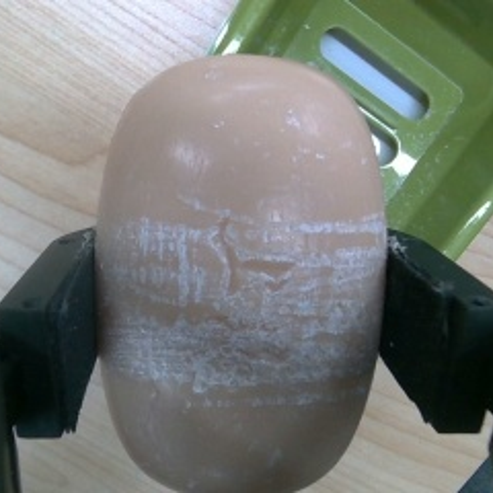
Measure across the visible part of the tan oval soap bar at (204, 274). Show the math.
True size ≈ 5.3 cm
Opposite edges: (97, 274), (383, 274)
Size in pixels = 383 - 97 = 286 px
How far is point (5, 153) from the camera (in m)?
0.156
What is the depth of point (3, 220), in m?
0.161
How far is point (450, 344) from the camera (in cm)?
7.1
